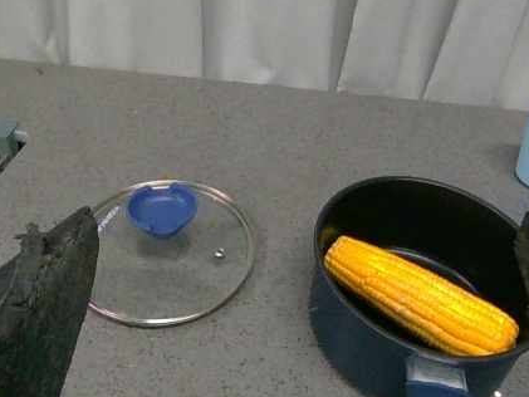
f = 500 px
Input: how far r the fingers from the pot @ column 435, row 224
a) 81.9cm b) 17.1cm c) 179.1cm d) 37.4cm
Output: d) 37.4cm
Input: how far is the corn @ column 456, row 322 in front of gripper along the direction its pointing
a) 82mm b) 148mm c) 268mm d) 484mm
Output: b) 148mm
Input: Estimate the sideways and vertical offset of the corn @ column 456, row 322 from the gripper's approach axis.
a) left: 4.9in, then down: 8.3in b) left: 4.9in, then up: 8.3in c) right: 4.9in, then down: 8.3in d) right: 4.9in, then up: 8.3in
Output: c) right: 4.9in, then down: 8.3in
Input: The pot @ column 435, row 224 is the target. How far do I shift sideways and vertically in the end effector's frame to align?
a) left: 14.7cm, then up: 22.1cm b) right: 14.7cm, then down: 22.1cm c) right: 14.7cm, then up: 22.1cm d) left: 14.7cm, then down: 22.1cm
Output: b) right: 14.7cm, then down: 22.1cm
